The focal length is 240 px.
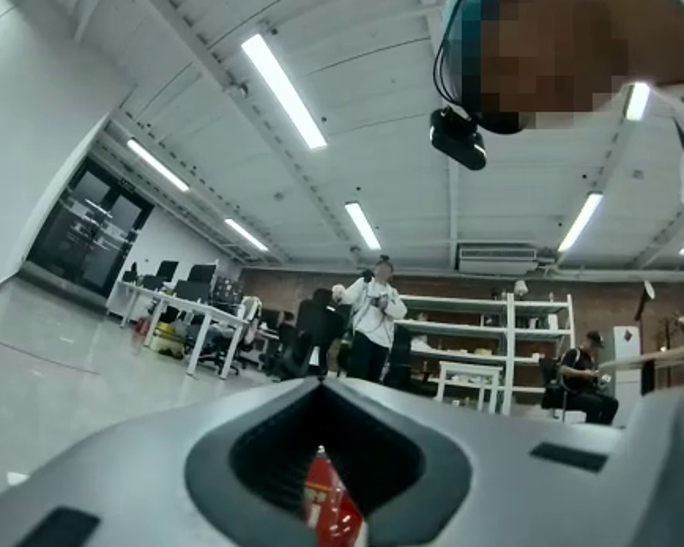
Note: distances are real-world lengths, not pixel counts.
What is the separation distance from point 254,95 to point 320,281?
390.5cm

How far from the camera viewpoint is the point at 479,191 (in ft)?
9.166

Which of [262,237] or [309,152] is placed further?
[262,237]

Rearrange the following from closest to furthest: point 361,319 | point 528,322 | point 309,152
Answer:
point 361,319, point 309,152, point 528,322

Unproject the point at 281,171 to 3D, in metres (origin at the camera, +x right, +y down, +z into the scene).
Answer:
(-0.858, -1.472, 3.155)

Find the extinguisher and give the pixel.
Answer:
(333,535)

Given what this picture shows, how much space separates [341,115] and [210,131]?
5.877 ft

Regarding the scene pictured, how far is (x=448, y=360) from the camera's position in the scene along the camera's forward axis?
3570 millimetres

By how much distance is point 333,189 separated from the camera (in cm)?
337.7

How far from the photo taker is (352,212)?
10.389 ft

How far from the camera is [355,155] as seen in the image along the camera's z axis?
106.04 inches

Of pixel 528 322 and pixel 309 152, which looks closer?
pixel 309 152

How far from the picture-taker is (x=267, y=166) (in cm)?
309.8

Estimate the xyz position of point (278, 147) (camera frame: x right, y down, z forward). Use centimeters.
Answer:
(-77.5, -156.5, 264.9)

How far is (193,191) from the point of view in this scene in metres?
3.547

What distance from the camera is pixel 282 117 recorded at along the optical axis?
2299 millimetres

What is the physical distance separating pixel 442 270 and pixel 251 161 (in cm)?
388.9

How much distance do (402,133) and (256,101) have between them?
64.11 inches
